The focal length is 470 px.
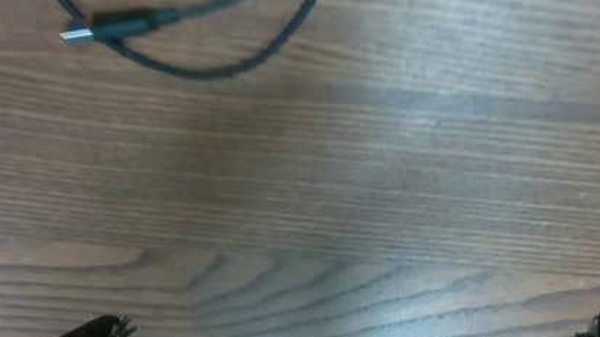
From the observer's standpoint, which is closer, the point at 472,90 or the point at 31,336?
the point at 472,90

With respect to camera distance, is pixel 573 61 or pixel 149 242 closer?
pixel 573 61

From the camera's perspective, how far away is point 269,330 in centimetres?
25.9

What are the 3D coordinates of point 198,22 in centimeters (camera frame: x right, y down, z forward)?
(-4.7, -6.9, 23.1)

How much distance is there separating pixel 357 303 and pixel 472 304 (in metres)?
0.062

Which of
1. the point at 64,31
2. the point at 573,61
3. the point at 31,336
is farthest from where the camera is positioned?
the point at 31,336

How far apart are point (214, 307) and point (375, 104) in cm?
13.8

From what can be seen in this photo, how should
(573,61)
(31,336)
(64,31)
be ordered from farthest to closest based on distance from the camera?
(31,336) > (64,31) > (573,61)

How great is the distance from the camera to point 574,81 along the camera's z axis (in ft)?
0.704

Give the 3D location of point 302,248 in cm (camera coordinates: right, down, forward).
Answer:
(0.2, 4.2, 24.7)

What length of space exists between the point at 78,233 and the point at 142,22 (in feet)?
0.376

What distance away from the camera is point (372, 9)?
0.722 feet

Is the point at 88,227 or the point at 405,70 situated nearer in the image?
the point at 405,70

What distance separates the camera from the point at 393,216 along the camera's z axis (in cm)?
23.8

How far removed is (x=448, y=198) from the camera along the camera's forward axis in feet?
0.765

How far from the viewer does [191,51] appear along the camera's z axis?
0.234 meters

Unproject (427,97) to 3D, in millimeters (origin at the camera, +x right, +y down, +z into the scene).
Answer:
(62, -35, 224)

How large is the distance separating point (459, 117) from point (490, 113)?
16mm

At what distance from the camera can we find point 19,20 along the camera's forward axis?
0.789 feet

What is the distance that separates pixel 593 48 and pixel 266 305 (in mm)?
211

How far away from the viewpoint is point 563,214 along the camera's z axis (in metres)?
0.228

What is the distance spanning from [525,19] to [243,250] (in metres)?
0.181

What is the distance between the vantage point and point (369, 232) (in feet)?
0.791
